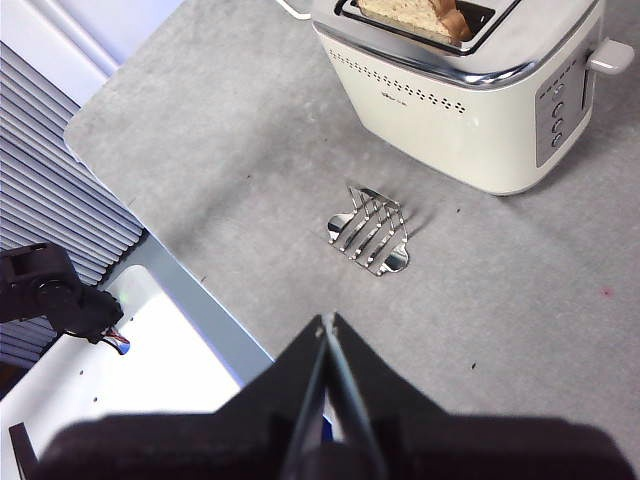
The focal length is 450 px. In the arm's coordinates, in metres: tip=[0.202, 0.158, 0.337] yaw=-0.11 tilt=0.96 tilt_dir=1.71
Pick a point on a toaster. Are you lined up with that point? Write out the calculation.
Toaster: at (470, 111)
Spot straight below the gripper: (450, 463)
Gap right in the image ≈ 0.062 m
Gap up in the image ≈ 0.239 m
Image right, in the arm's axes = (cos(yaw), sin(yaw)) = (cos(-0.11), sin(-0.11)) = (0.994, -0.110)
Image up, in the arm's axes = (-sin(yaw), cos(yaw)) = (0.110, 0.994)
Move = gap right × image right + gap up × image up = 0.062 × (0.994, -0.110) + 0.239 × (0.110, 0.994) = (0.088, 0.231) m
Goal = tip + move = (0.202, 0.158) + (0.088, 0.231) = (0.290, 0.389) m
Length of the move = √(0.088² + 0.231²) = 0.247 m
Lined up (within 0.02 m)? 0.247 ≥ 0.02, so no
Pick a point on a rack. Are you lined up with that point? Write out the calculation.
Rack: at (370, 233)
Spot straight below the gripper: (450, 463)
Gap right in the image ≈ -0.057 m
Gap up in the image ≈ 0.237 m
Image right, in the arm's axes = (cos(yaw), sin(yaw)) = (cos(-0.11), sin(-0.11)) = (0.994, -0.110)
Image up, in the arm's axes = (-sin(yaw), cos(yaw)) = (0.110, 0.994)
Move = gap right × image right + gap up × image up = -0.057 × (0.994, -0.110) + 0.237 × (0.110, 0.994) = (-0.031, 0.242) m
Goal = tip + move = (0.202, 0.158) + (-0.031, 0.242) = (0.171, 0.400) m
Length of the move = √((-0.031)² + 0.242²) = 0.244 m
Lined up (within 0.02 m)? 0.244 ≥ 0.02, so no
